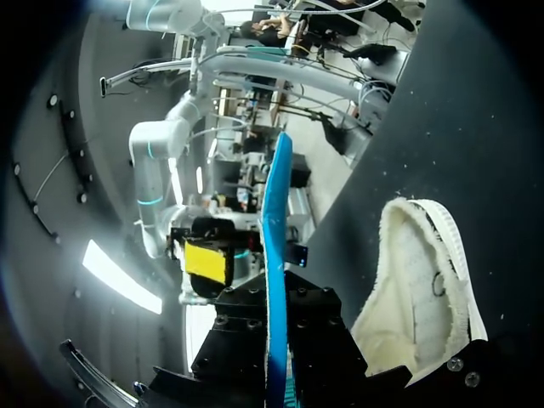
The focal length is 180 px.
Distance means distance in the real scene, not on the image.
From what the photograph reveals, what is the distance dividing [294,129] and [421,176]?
10.397 feet

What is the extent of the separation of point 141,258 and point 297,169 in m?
3.86

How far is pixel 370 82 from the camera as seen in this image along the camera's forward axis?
2.264 feet

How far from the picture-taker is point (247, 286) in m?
0.10

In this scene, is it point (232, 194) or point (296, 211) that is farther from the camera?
point (232, 194)

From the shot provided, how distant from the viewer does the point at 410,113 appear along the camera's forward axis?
0.16 metres

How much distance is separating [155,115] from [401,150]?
15.730 ft

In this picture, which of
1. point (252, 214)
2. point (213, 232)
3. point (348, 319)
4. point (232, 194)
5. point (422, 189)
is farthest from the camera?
point (232, 194)

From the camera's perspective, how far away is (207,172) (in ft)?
17.95

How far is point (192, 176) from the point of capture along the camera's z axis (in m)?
5.08

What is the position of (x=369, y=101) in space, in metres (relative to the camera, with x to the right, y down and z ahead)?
(0.493, -0.604, 0.770)

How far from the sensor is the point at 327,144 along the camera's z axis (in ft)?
6.11

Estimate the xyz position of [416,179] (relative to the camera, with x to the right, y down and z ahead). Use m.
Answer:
(0.159, -0.036, 0.163)

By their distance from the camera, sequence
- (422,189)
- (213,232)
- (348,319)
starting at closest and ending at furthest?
(422,189), (213,232), (348,319)

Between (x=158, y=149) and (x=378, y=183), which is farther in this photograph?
(x=158, y=149)

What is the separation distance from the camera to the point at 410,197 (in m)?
0.17

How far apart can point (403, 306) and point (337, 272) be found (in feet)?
0.61

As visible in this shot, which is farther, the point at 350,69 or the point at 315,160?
the point at 315,160

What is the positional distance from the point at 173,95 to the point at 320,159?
4.53 meters

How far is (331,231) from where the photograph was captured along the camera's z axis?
35.3cm

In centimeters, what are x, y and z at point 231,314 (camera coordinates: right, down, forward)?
(-2.5, 5.3, 7.9)

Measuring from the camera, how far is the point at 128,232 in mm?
2608

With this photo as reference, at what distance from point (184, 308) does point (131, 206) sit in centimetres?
466.1
